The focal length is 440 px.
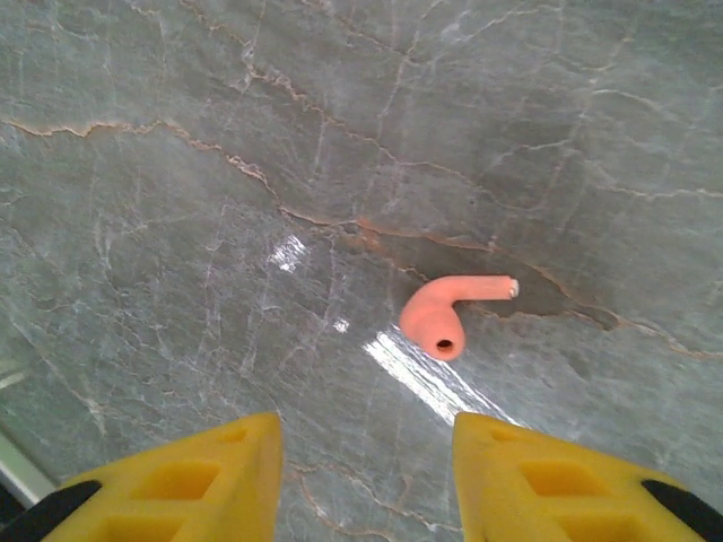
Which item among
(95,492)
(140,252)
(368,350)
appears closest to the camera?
(95,492)

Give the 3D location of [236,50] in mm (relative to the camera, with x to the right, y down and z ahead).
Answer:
(-38, -63, 127)

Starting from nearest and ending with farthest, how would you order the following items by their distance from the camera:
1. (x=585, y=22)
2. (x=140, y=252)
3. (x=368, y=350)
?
1. (x=585, y=22)
2. (x=368, y=350)
3. (x=140, y=252)

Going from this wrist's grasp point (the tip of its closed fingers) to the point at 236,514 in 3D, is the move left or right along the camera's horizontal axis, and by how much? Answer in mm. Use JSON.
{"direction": "left", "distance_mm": 19}

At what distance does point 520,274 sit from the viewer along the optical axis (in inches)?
4.58

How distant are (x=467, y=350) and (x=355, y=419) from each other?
0.147 feet

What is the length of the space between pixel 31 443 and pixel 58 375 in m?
0.047

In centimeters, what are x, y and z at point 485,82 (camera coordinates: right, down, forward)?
(2.9, -4.6, 10.9)

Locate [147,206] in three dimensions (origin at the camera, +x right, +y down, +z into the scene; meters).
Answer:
(-0.075, -0.021, 0.150)

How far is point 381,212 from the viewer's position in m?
0.125

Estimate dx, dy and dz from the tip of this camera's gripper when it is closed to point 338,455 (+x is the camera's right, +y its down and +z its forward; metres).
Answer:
(-0.010, 0.029, 0.056)

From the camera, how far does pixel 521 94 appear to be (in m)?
0.107

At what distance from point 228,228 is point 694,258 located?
128 millimetres

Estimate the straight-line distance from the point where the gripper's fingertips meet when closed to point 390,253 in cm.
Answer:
5.2

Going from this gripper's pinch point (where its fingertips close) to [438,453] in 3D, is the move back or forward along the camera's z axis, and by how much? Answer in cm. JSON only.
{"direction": "forward", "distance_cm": 4.3}

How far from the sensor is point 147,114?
14.2 centimetres

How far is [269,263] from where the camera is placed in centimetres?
14.0

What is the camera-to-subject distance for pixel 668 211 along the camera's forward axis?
0.103 m

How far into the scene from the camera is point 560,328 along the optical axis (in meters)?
0.116

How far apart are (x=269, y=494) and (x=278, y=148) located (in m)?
0.091

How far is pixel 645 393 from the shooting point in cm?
11.3

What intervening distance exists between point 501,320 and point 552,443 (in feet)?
0.159

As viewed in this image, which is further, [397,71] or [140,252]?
[140,252]

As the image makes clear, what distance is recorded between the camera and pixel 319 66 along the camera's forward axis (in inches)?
4.75

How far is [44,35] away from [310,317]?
0.430 ft

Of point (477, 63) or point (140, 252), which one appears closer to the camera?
point (477, 63)
